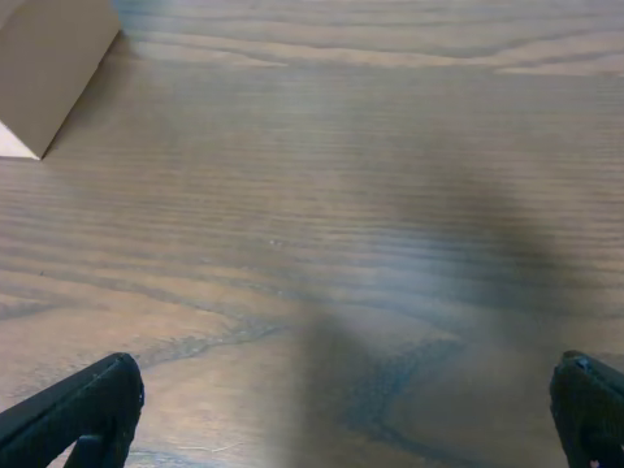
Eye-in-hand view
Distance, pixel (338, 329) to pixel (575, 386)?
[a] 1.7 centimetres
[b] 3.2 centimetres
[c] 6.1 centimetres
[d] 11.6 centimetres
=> d
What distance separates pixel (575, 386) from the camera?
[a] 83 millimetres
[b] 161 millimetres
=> a
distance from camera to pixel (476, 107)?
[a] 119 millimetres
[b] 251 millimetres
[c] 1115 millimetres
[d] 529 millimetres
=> b
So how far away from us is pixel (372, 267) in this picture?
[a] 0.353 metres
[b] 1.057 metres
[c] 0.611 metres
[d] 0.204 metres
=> d
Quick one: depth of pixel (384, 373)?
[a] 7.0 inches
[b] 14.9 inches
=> a
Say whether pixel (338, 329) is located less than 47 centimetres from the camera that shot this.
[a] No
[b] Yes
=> b
